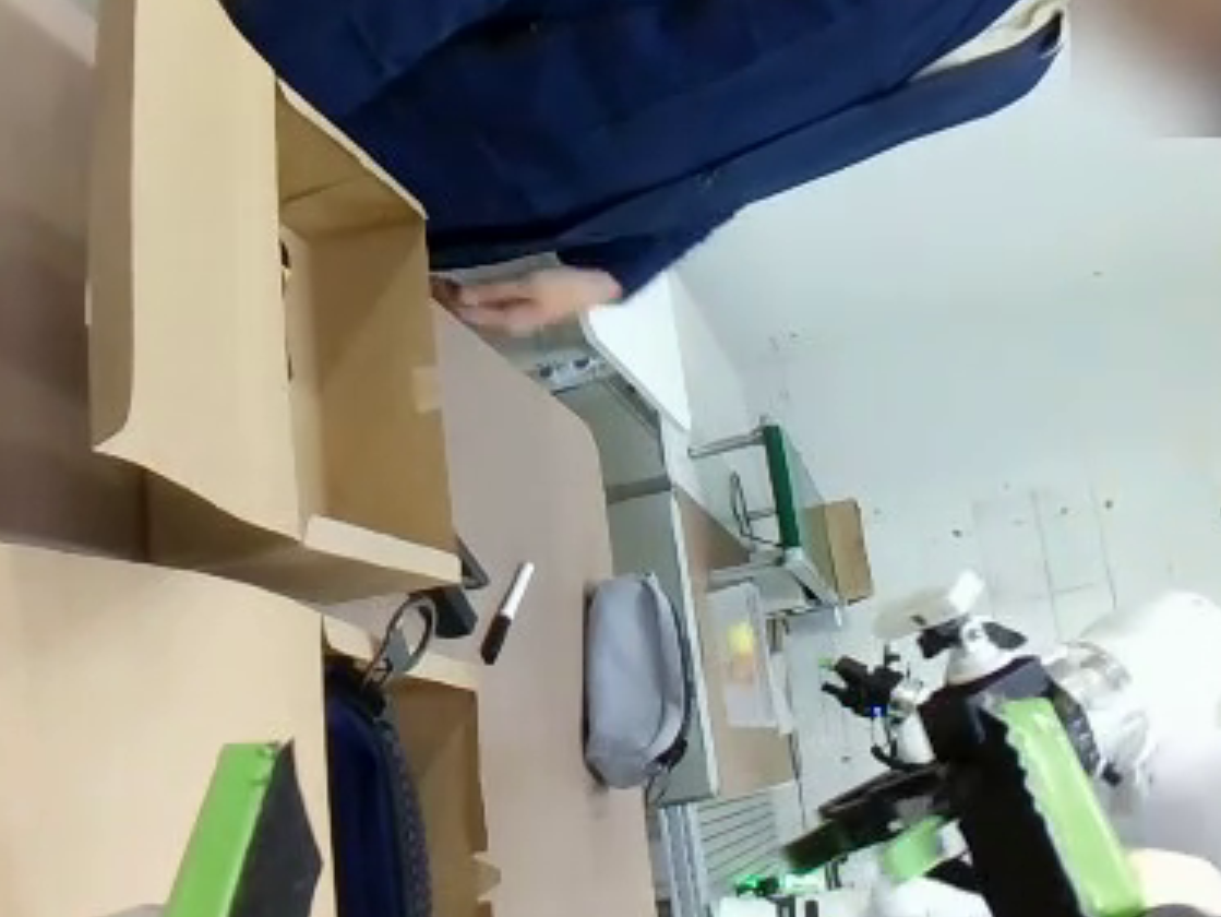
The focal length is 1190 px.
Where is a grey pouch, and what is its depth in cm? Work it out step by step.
Location: (636, 666)
Opposite edges: (639, 578), (639, 784)
Apparent size = 784 - 578 = 206 px
Actual size ≈ 21.0 cm
Depth = focal length * actual size / apparent size = 1190 * 21.0 / 206 = 121.3 cm
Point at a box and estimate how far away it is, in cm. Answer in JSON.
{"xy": [260, 263], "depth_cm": 51.9}
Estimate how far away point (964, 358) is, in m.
3.846
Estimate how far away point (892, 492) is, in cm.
377.2
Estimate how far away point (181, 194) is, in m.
0.421
